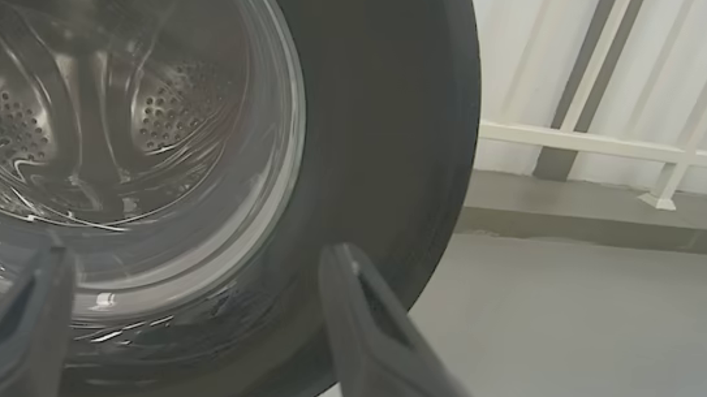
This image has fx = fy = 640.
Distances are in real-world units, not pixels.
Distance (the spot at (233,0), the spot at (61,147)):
18 centimeters
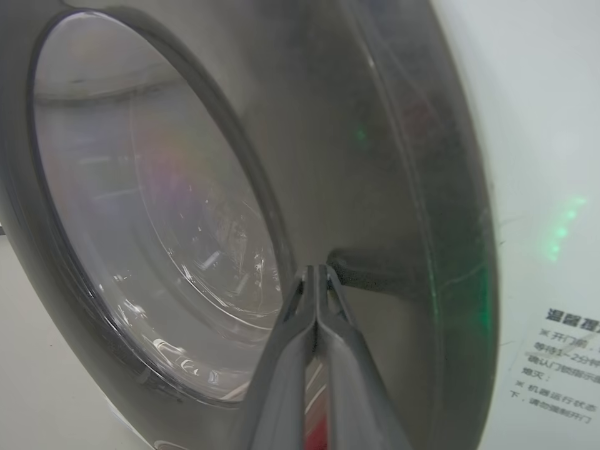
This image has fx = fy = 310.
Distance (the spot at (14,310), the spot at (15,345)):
17 centimeters
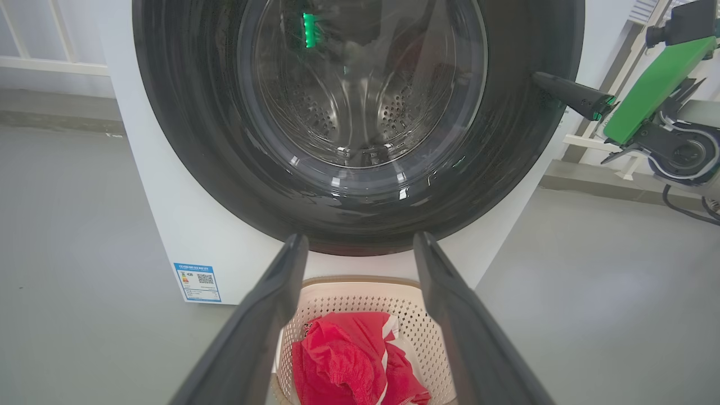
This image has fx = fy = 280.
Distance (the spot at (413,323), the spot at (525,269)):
47 centimeters
